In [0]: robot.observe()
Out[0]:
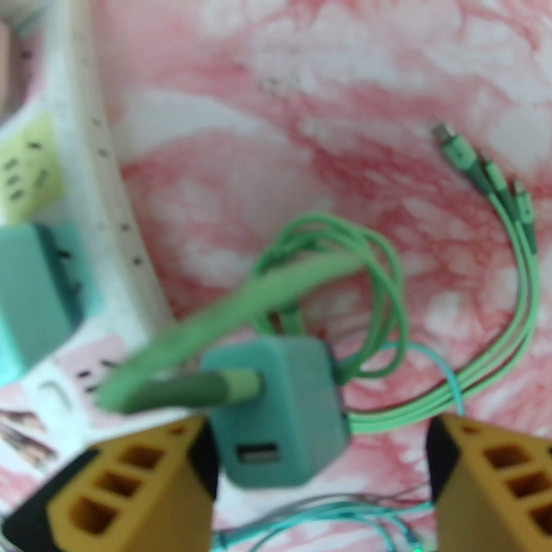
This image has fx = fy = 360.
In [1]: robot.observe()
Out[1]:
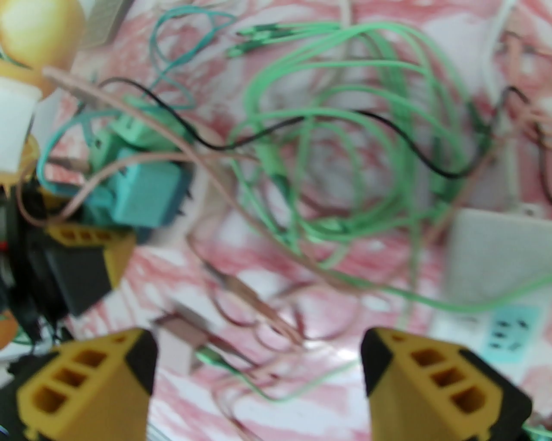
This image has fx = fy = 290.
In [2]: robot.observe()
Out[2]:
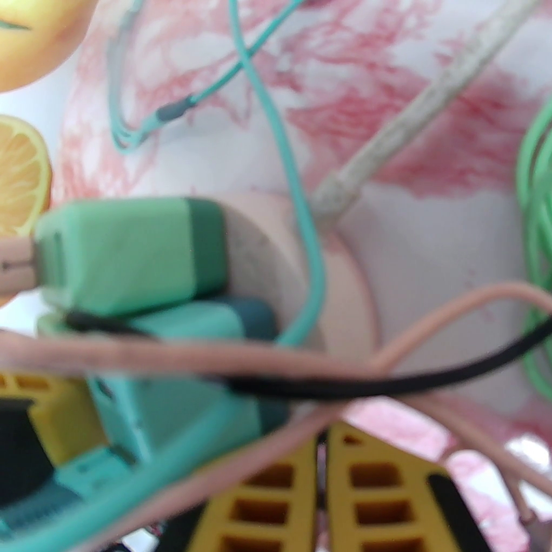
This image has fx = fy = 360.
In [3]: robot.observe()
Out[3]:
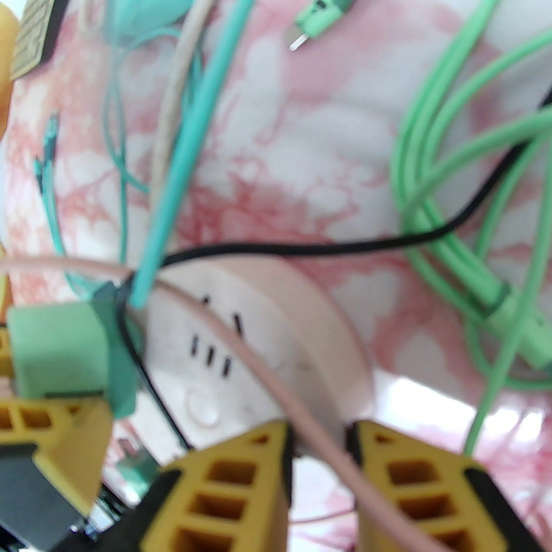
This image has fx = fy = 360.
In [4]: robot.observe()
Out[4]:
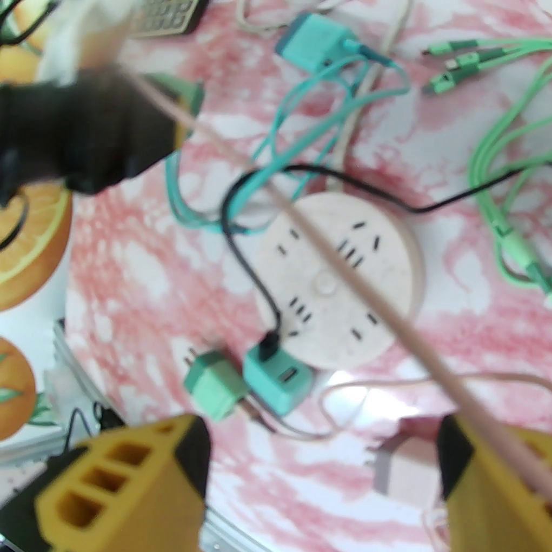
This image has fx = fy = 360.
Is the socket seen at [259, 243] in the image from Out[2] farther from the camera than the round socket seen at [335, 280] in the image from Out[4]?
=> No
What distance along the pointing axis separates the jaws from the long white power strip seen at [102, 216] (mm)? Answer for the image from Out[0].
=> ~39 millimetres
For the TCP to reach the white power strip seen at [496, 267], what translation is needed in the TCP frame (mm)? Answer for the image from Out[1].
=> Right: 111 millimetres, up: 15 millimetres, forward: 16 millimetres
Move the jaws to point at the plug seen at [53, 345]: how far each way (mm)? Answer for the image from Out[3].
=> Left: 79 millimetres, up: 29 millimetres
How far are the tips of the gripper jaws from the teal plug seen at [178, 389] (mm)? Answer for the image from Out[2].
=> ~47 millimetres
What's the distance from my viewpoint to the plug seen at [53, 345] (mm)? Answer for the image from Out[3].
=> ~77 millimetres
